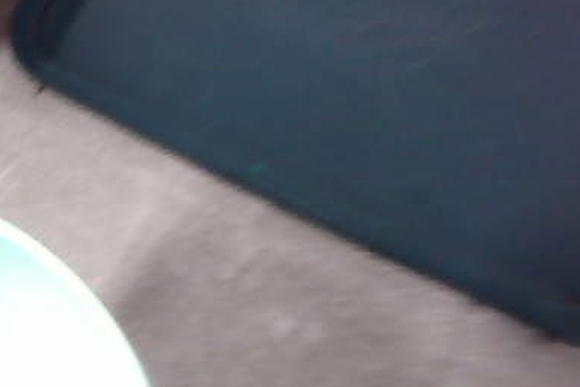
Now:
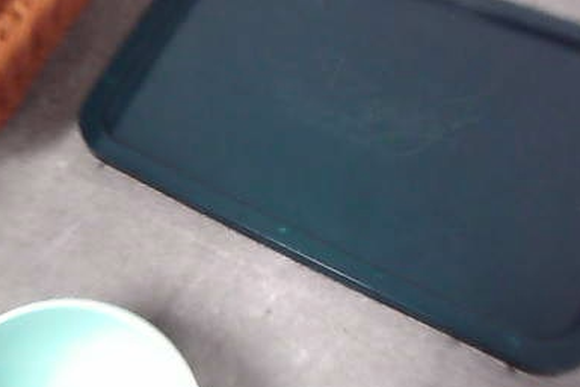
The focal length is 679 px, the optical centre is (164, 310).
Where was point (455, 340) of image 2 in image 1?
[475, 302]
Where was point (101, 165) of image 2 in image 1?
[39, 91]
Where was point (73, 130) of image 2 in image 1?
[3, 49]
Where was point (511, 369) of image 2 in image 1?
[545, 339]
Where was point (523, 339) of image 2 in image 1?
[562, 302]
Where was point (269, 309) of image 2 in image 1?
[245, 267]
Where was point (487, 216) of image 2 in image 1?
[518, 144]
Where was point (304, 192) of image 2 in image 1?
[287, 119]
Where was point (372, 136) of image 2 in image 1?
[373, 44]
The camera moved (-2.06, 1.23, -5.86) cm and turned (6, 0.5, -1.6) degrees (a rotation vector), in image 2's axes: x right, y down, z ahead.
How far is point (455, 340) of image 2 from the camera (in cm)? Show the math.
In image 1: (475, 302)
Lens distortion: small
With the camera's turn undone = (475, 302) rotated by (-6, -0.5, 1.6) degrees = (468, 382)
Shift in y = 382 - 340 = 42 px
Pixels from centre = 382 - 310 = 72 px
Depth = (focal length × move down - pixels from centre × move ahead) / shift = (679 × 1.23 - 72 × (-5.86)) / 42 = (835.17 - (-421.92)) / 42 = 1257.09 / 42 = 29.9 cm
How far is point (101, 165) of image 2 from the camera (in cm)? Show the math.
In image 1: (39, 91)
Lens distortion: small
With the camera's turn undone = (39, 91) rotated by (-6, -0.5, 1.6) degrees = (41, 164)
Shift in x = 41 - 101 = -60 px
Pixels from centre = 41 - 164 = -123 px
Depth = (focal length × move right - pixels from centre × move ahead) / shift = (679 × (-2.06) - (-123) × (-5.86)) / (-60) = (-1398.74 - 720.78) / (-60) = -2119.52 / (-60) = 35.3 cm
